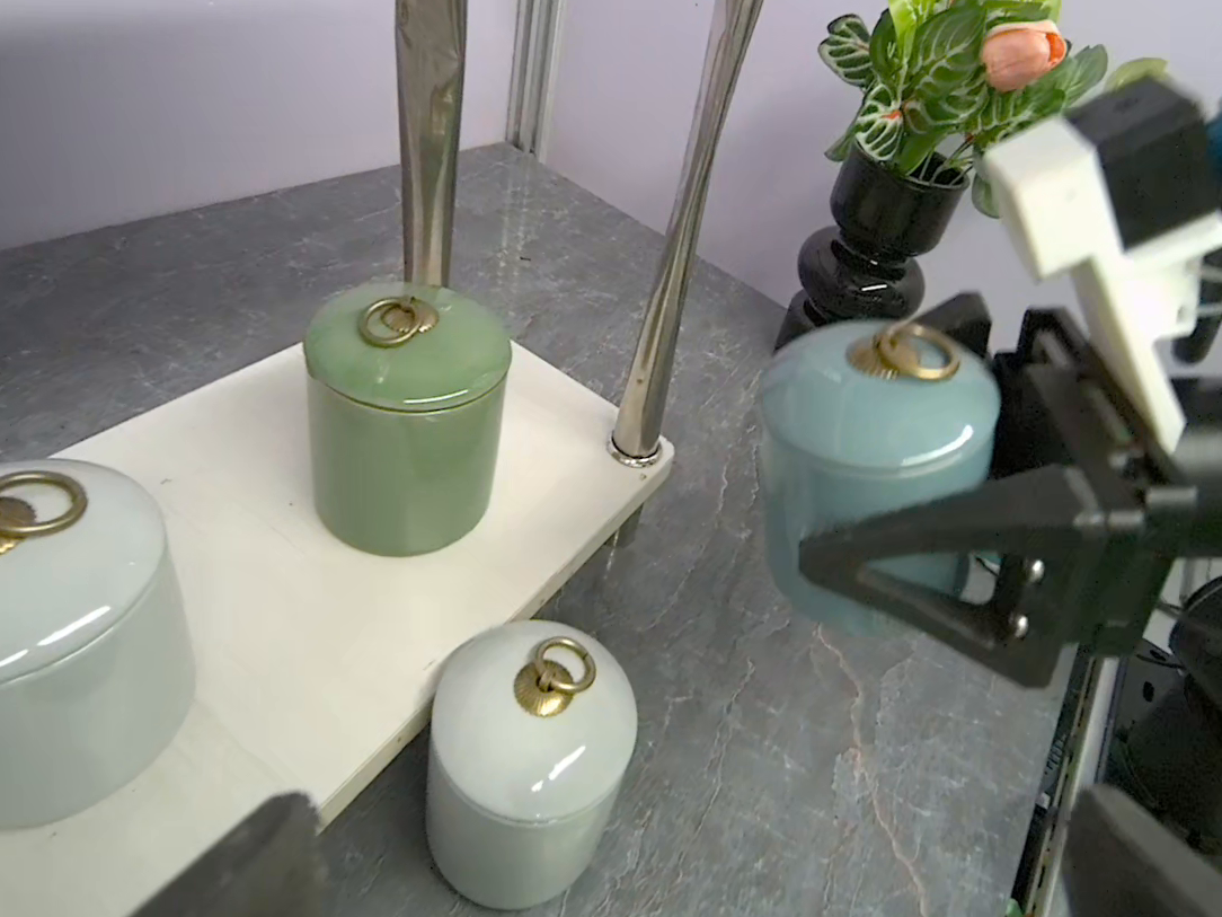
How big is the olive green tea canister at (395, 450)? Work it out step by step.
Physical size ≈ 10.8 cm
Endpoints: (384, 555), (414, 285)
Size in pixels = √((414 - 384)² + (555 - 285)²) = 272 px
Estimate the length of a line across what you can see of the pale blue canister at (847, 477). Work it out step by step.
Physical size ≈ 6.4 cm
Endpoints: (761, 477), (986, 477)
Size in pixels = 986 - 761 = 225 px
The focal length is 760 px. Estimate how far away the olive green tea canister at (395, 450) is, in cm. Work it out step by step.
Distance from the camera = focal length × physical size / size in pixels = 760 × 10.8 / 272 = 30.2 cm
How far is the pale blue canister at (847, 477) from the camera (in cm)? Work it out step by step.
Distance from the camera = focal length × physical size / size in pixels = 760 × 6.4 / 225 = 21.6 cm
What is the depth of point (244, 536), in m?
0.321
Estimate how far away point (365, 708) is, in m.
0.280
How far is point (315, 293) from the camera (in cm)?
56.6
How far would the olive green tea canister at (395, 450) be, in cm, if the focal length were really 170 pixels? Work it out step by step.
Distance from the camera = focal length × physical size / size in pixels = 170 × 10.8 / 272 = 6.8 cm
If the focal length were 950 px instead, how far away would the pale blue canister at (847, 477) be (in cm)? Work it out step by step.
Distance from the camera = focal length × physical size / size in pixels = 950 × 6.4 / 225 = 27.0 cm
